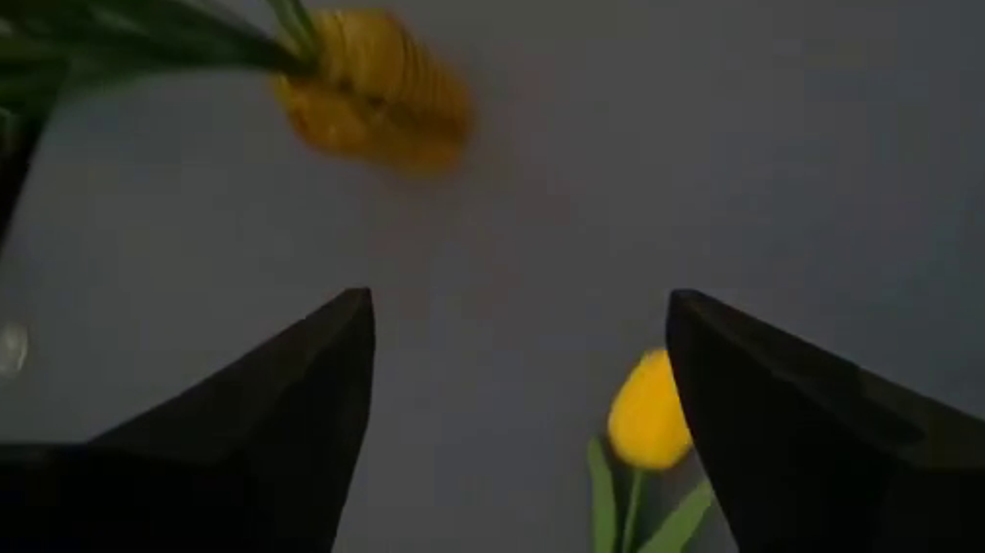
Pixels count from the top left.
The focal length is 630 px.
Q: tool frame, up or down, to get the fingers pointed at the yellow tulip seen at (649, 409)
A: down
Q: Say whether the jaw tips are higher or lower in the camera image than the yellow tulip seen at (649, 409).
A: higher
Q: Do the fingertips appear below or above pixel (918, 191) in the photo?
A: below
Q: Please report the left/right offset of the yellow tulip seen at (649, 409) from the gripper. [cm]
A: 5.9 right
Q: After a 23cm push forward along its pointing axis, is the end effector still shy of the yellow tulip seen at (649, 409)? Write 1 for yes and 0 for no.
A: 0
